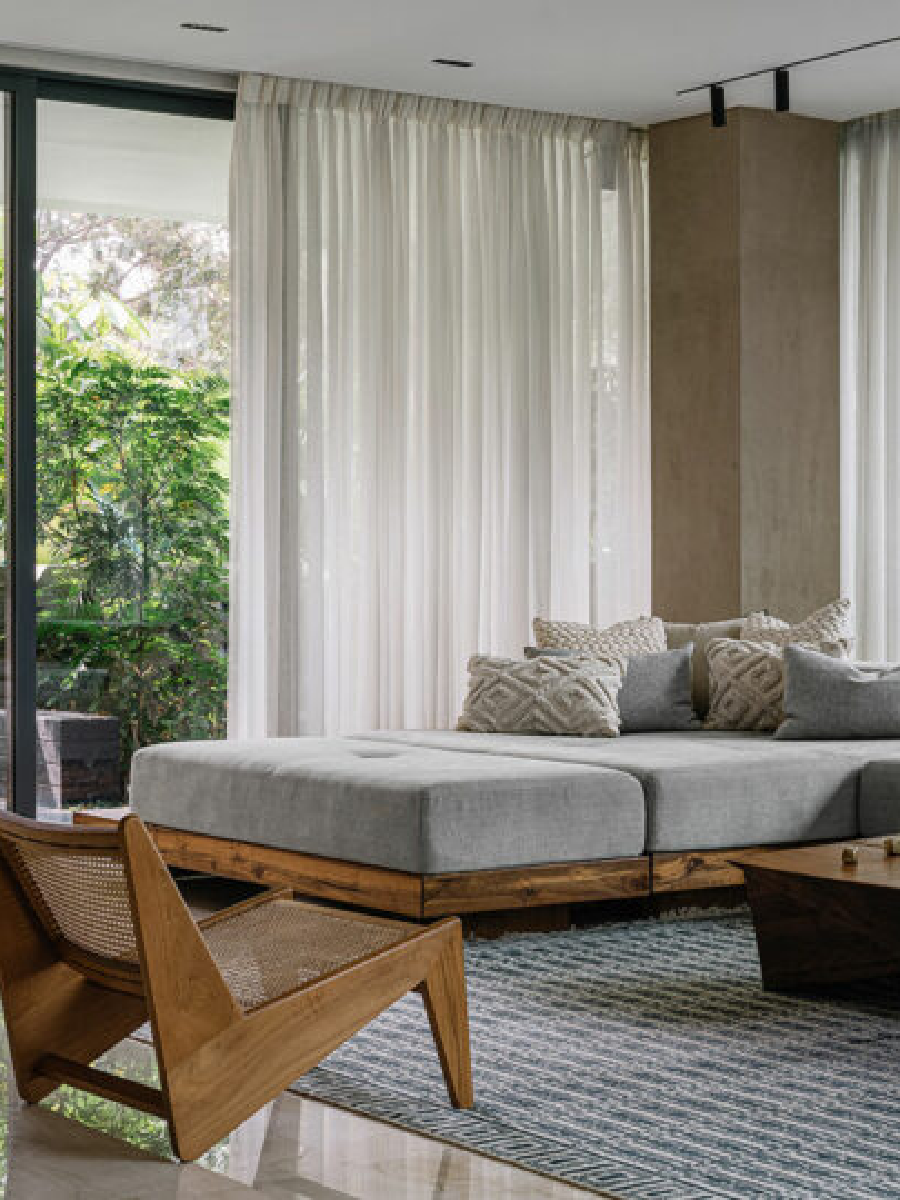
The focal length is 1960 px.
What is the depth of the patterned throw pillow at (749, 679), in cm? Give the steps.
Edge pixels: (744, 640), (744, 732)
Actual size: about 30.3 cm
Size in the image = 732 - 640 = 92 px
Distance from the camera = focal length * actual size / size in the image = 1960 * 30.3 / 92 = 645.5 cm
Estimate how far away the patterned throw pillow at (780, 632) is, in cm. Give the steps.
Edge pixels: (742, 620), (853, 635)
Actual size: about 37.7 cm
Size in the image = sqrt((853 - 742)^2 + (635 - 620)^2) = 112 px
Distance from the camera = focal length * actual size / size in the image = 1960 * 37.7 / 112 = 659.8 cm
